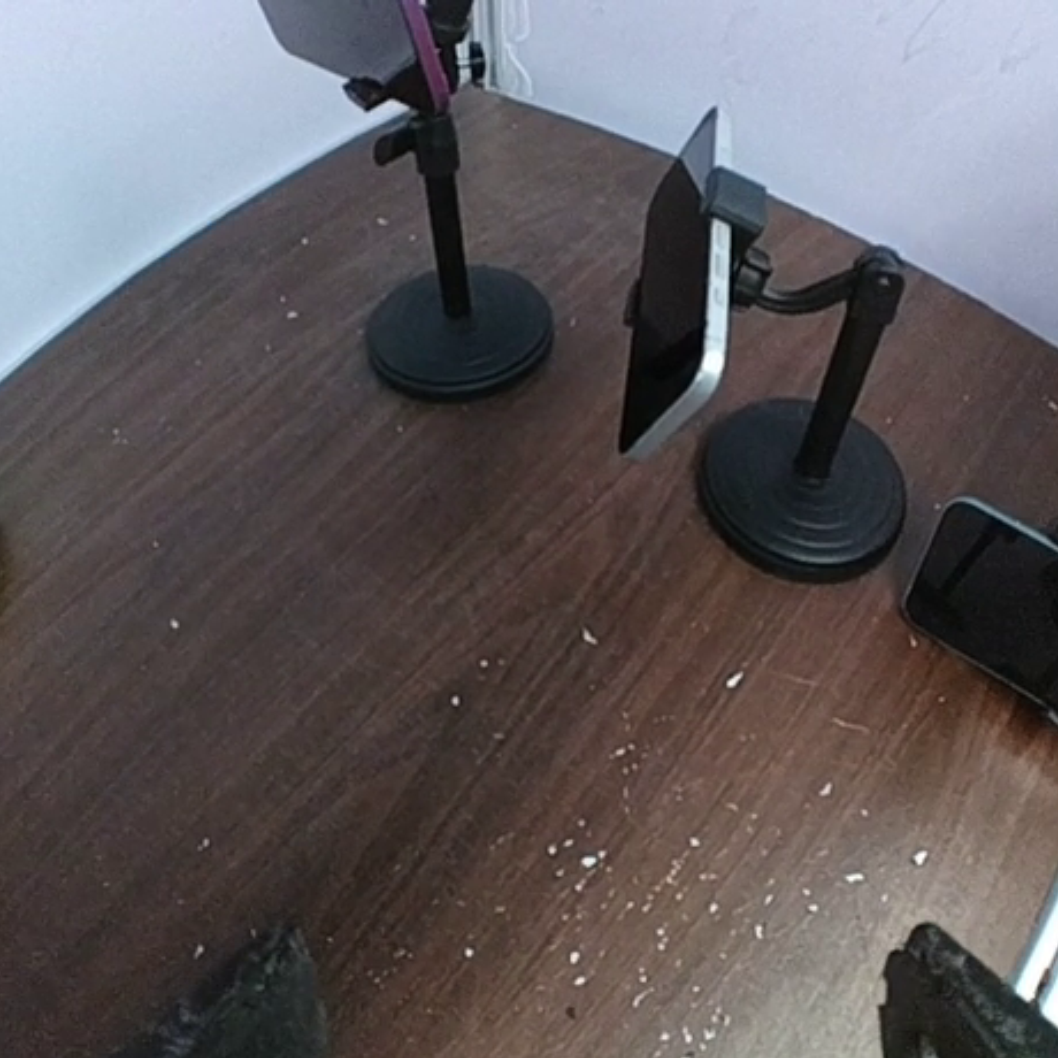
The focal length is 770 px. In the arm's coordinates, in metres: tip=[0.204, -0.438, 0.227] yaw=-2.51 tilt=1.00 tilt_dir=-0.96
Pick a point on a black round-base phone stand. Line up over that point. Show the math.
Black round-base phone stand: pixel (461, 332)
Where the gripper would land: (579, 1008)
Error right in the picture ≈ -0.076 m
Error up in the picture ≈ 0.345 m
Picture right, in the arm's axes = (cos(yaw), sin(yaw)) = (cos(-2.51), sin(-2.51)) = (-0.807, -0.590)
Picture up, in the arm's axes = (-sin(yaw), cos(yaw)) = (0.590, -0.807)
Move = error right * picture right + error up * picture up = -0.076 * (-0.807, -0.590) + 0.345 * (0.590, -0.807) = (0.265, -0.234) m
Target = tip + move = (0.204, -0.438) + (0.265, -0.234) = (0.469, -0.672) m
Length of the move = sqrt(0.265^2 + (-0.234)^2) = 0.354 m
Already lined up (within 0.02 m)? 0.354 >= 0.02, so no
